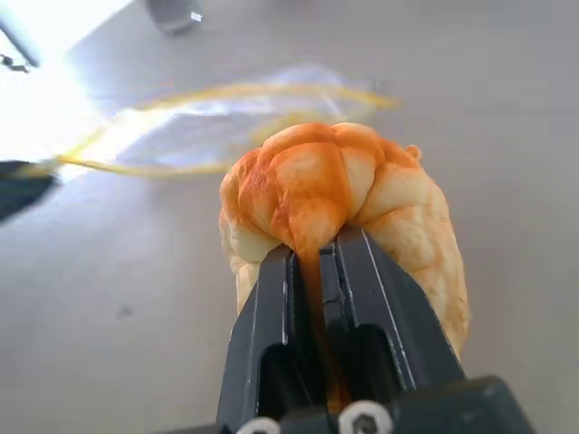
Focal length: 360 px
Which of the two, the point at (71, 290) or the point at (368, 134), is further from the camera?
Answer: point at (71, 290)
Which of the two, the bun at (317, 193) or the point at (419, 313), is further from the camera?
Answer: bun at (317, 193)
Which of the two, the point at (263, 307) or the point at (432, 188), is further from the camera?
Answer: point at (432, 188)
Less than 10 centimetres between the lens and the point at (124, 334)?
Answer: no
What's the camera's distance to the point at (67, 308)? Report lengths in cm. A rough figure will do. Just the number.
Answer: 23
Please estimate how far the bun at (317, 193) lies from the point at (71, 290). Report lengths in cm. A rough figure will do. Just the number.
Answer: 22
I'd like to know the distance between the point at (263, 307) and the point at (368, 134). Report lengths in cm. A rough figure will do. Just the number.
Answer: 6
